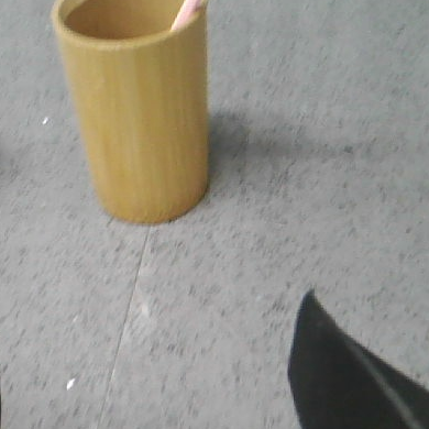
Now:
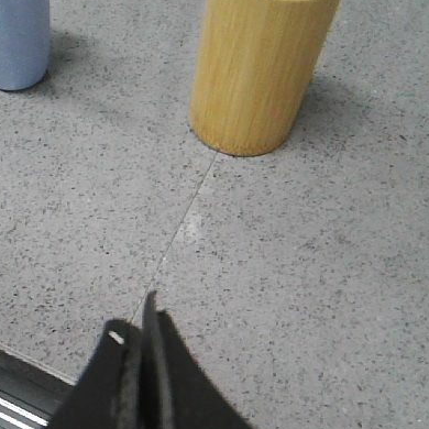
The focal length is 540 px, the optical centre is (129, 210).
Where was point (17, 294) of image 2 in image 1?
out of view
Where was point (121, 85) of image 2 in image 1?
[31, 176]
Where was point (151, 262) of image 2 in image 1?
[98, 382]
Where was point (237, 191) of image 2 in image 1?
[181, 263]
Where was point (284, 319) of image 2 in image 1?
[272, 413]
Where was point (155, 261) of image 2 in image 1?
[103, 378]
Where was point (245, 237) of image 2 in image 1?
[203, 316]
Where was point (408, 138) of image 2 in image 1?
[354, 149]
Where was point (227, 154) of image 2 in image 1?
[157, 223]
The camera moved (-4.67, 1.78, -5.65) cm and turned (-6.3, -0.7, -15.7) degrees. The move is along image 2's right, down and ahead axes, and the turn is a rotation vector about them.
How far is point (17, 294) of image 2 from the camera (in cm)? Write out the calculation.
Same point in image 1: out of view, so can't triangulate
Depth by eye: about 33.7 cm
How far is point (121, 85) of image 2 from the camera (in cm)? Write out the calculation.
Same point in image 1: (31, 176)
Lens distortion: small
Without the rotation = (31, 176) rotated by (6.3, 0.7, 15.7) degrees = (57, 92)
Disparity in x = 57 - 121 = -64 px
Pixels from centre = 57 - 129 = -72 px
Depth = (focal length * move right - pixels from centre * move ahead) / disparity = (540 * (-4.67) - (-72) * (-5.65)) / (-64) = (-2521.8 - 406.8) / (-64) = -2928.6 / (-64) = 45.8 cm
